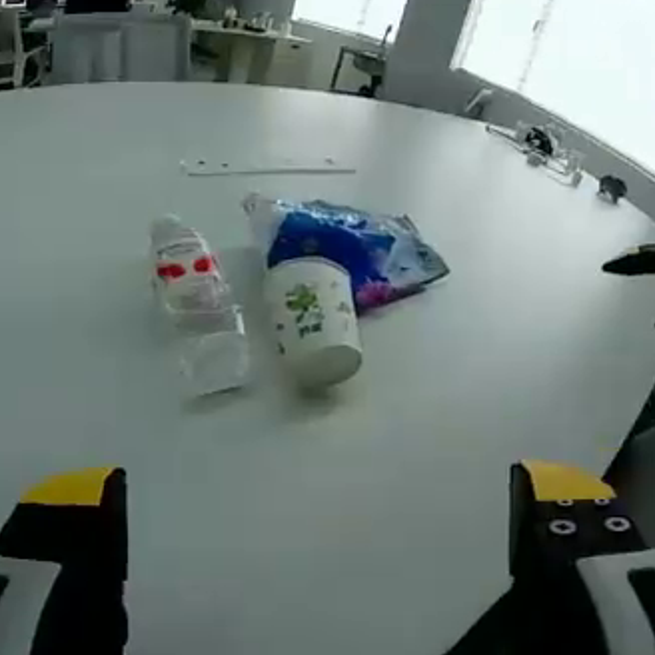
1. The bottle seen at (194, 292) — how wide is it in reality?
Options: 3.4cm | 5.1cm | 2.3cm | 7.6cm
5.1cm
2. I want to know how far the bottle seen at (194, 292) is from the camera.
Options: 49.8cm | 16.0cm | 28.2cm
28.2cm
